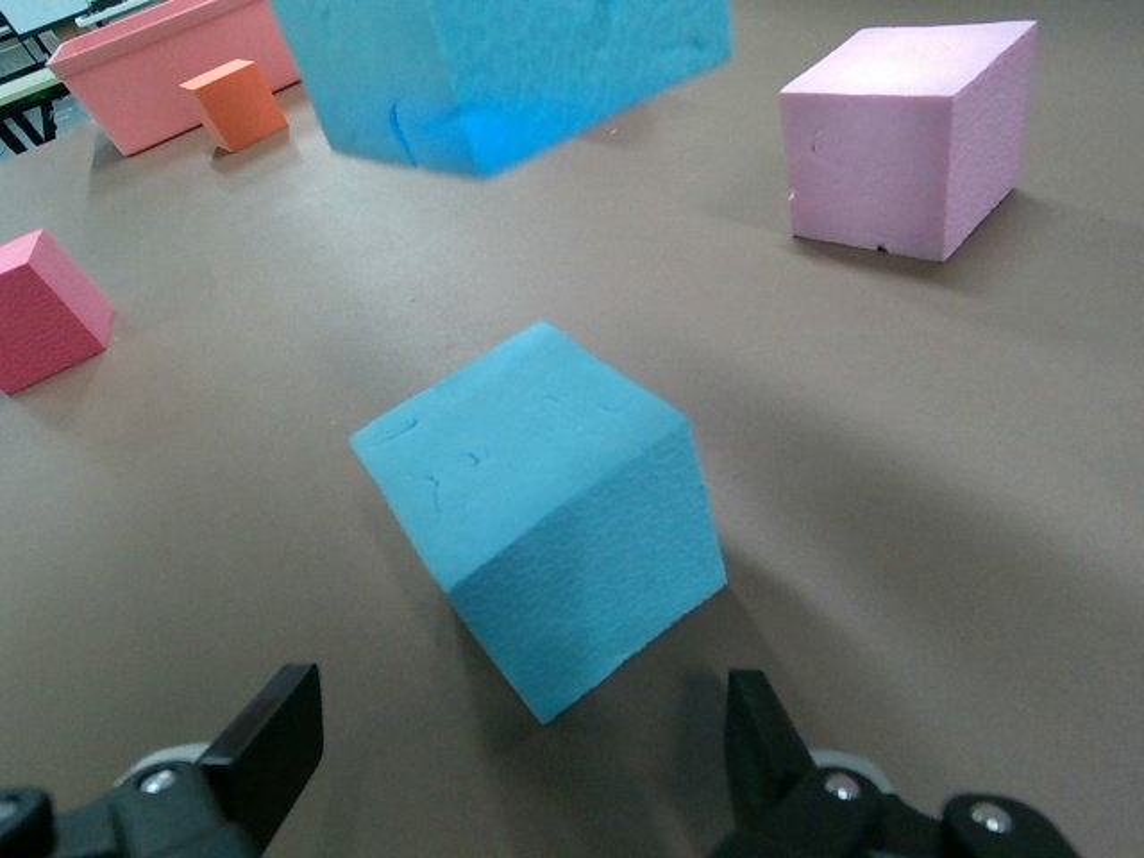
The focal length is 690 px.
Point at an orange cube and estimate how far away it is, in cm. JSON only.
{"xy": [240, 111], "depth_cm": 67.6}
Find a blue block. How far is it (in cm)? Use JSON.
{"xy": [438, 84], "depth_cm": 11.0}
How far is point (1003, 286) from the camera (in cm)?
24.0
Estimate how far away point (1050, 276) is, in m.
0.237
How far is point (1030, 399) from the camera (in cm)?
20.2
